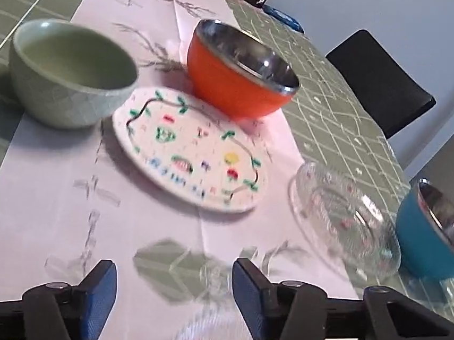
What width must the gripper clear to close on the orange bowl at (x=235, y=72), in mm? About 114 millimetres across.
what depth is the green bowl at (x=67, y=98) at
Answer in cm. Its depth is about 24.2 centimetres.
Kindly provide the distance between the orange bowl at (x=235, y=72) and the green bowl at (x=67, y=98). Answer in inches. Best guess: 7.1 inches.
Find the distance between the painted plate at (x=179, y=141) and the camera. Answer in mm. Its depth is about 340 millimetres.
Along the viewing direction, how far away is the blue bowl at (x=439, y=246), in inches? I'd estimate 13.5 inches.
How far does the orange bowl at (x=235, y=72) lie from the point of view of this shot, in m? The camera is 0.363 metres from the orange bowl at (x=235, y=72).
